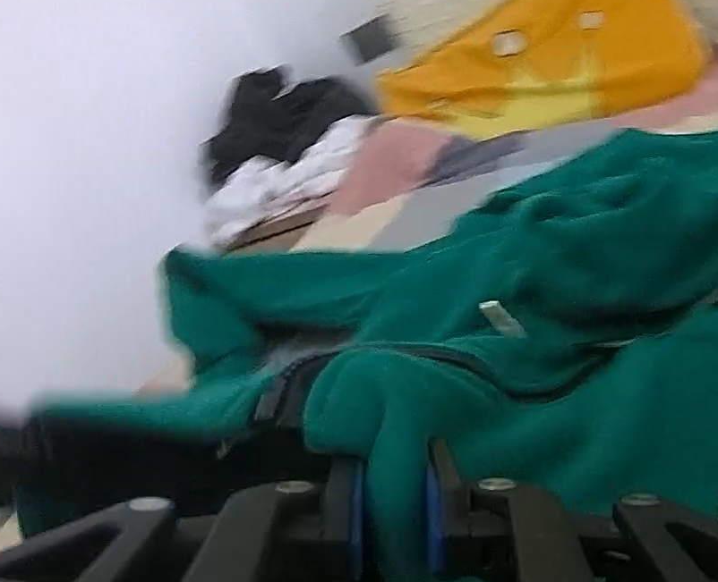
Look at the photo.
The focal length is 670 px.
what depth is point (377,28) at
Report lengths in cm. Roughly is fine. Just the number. 152
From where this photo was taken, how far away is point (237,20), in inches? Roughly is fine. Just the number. 66
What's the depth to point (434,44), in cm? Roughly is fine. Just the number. 134
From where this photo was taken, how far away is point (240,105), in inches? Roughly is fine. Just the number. 61
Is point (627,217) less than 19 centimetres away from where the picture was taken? No
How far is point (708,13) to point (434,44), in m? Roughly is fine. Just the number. 0.58
